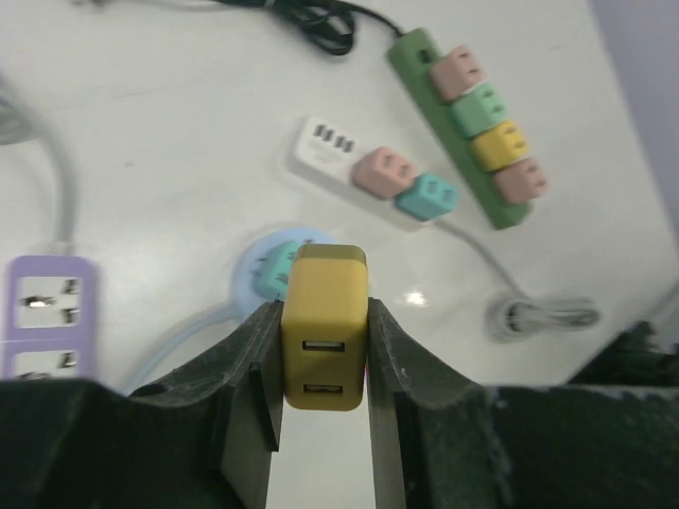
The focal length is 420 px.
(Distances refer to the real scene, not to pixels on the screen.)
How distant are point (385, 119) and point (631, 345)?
1.500 feet

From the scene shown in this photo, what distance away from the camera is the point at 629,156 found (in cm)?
62.3

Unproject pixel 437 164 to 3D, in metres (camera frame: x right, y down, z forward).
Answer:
(0.104, -0.104, 0.462)

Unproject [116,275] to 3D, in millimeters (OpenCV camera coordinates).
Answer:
(-175, 13, 317)

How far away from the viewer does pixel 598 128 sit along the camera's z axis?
0.598 metres

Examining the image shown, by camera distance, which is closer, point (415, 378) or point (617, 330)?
point (415, 378)

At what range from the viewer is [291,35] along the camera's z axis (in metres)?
0.405

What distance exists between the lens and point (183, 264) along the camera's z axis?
0.338 metres

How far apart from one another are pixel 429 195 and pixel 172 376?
325mm

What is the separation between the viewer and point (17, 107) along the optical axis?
0.301 metres

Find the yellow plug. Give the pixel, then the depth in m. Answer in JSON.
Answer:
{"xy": [324, 318], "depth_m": 0.116}

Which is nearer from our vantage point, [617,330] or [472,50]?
[472,50]

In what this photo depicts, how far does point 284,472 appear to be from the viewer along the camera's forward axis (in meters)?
0.351

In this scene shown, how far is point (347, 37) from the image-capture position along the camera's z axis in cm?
41.1

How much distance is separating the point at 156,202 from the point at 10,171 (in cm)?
9.9

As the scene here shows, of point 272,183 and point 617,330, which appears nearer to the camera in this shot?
point 272,183

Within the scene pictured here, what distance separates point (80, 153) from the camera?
317mm

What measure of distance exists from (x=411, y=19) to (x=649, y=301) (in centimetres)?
51.9
